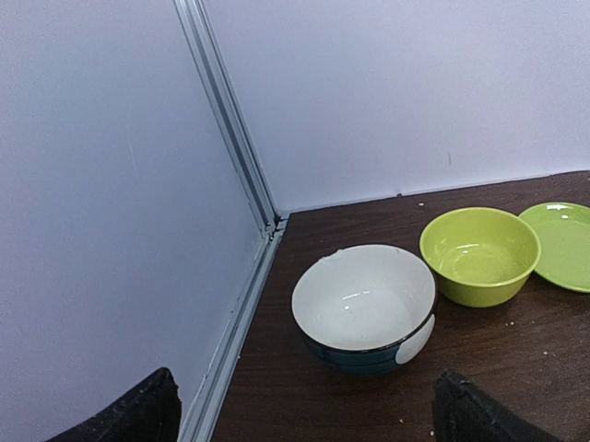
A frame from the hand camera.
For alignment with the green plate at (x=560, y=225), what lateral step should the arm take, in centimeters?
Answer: Approximately 30 cm right.
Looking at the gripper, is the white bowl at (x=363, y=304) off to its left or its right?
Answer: The answer is right.
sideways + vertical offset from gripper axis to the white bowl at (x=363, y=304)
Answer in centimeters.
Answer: The sideways and vertical offset from the gripper's axis to the white bowl at (x=363, y=304) is 5 cm right and 8 cm down.
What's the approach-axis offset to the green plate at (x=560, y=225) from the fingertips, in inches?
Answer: It's 8 in.
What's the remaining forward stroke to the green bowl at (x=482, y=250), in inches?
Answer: Close to 7 in.
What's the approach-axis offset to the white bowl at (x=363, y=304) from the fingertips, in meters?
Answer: 0.15 m.
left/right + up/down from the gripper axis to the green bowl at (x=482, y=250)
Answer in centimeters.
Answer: It's 18 cm right and 5 cm down in the gripper's frame.
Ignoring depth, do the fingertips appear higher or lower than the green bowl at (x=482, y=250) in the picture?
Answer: In the picture, the fingertips appear lower than the green bowl at (x=482, y=250).
